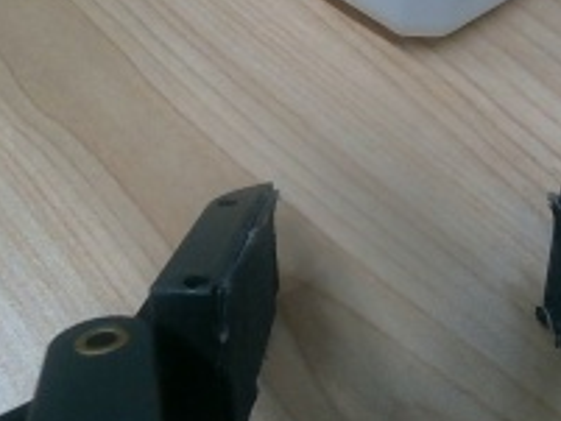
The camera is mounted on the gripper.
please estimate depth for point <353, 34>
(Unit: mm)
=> 141 mm.
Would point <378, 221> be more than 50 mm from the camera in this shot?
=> Yep.
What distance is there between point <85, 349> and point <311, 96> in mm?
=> 82 mm.
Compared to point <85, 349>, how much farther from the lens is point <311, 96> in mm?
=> 65 mm.
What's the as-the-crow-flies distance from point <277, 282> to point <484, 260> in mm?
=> 39 mm.
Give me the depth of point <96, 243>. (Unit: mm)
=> 121 mm.
